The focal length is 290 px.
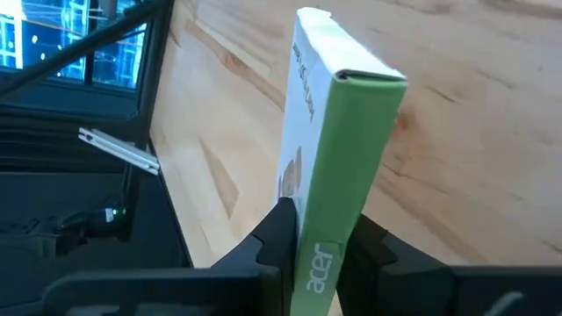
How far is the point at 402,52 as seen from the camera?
0.433 feet

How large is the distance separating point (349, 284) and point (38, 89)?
0.582 meters

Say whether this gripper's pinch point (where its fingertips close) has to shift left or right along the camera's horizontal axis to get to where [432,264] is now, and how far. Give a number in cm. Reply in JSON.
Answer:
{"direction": "right", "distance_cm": 2.0}

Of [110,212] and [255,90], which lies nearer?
[255,90]

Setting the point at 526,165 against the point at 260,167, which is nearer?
the point at 526,165

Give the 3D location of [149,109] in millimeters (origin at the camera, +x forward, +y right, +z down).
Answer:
(528, -252, -94)

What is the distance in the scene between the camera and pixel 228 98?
0.277m

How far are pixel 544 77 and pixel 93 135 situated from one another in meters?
0.571

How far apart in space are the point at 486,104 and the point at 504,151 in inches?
0.73

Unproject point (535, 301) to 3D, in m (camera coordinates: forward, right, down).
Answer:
(0.036, 0.032, 0.018)

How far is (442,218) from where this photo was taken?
11.4 centimetres

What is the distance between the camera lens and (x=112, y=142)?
0.491 m

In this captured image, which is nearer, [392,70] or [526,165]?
[392,70]

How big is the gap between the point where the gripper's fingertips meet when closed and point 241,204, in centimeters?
14.5

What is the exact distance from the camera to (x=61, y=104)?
465 mm

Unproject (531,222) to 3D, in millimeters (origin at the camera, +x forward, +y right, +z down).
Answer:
(92, 80, 20)

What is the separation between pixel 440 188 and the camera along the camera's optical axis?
0.378 feet

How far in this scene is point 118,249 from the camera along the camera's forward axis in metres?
0.643

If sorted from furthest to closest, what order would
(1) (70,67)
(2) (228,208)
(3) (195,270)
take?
(1) (70,67) → (2) (228,208) → (3) (195,270)

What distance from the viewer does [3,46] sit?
8.001ft

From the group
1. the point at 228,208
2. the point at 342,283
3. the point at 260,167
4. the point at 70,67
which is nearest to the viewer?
the point at 342,283

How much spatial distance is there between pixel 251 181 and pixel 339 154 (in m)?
0.180

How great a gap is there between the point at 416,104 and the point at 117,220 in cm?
67.4

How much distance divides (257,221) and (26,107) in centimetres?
44.9

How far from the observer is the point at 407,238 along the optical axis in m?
0.125

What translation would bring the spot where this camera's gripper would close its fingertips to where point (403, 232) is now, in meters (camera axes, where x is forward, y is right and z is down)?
(0.018, 0.042, 0.014)

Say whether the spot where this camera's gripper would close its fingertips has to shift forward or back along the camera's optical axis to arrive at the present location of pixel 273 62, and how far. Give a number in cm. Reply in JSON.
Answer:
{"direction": "forward", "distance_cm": 10.9}
